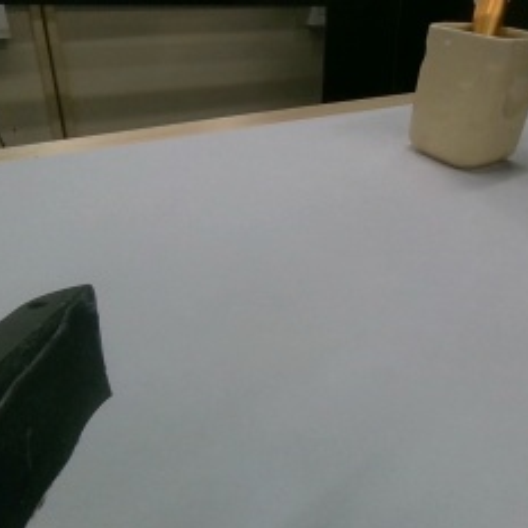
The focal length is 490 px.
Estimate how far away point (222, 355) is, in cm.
22.2
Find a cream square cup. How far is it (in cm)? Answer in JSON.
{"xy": [479, 75], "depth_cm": 38.8}
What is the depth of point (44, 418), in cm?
7.4
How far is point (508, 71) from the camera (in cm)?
38.4
